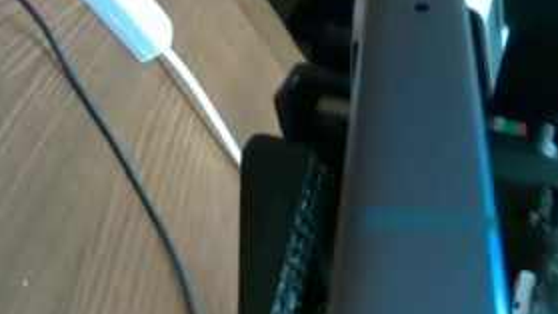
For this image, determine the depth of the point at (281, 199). About 15.4 cm
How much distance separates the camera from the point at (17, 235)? About 36.8 cm
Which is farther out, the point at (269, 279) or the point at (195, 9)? The point at (195, 9)
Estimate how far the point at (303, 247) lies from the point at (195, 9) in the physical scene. About 63.5 cm
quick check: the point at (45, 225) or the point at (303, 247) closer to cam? The point at (303, 247)
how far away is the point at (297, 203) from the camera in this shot About 15.2 cm
